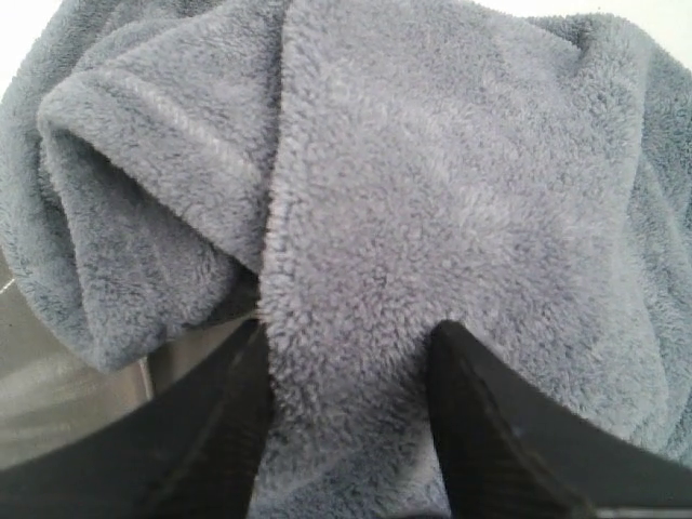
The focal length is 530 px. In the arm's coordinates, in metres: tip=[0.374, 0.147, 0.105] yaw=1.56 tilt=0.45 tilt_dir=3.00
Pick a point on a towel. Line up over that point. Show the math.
Towel: pixel (412, 164)
Going straight down, the gripper lands at: (352, 386)
Gap right in the image ~ 0.013 m
Gap up in the image ~ 0.051 m
Image right, in the arm's axes = (cos(yaw), sin(yaw)) = (cos(1.56), sin(1.56)) = (0.011, 1.000)
Image up, in the arm's axes = (-sin(yaw), cos(yaw)) = (-1.000, 0.011)
Move = gap right * image right + gap up * image up = 0.013 * (0.011, 1.000) + 0.051 * (-1.000, 0.011) = (-0.051, 0.014) m
Target = tip + move = (0.374, 0.147) + (-0.051, 0.014) = (0.323, 0.161) m
Length of the move = sqrt((-0.051)**2 + 0.014**2) = 0.053 m
Already lined up (within 0.02 m)? 0.053 >= 0.02, so no
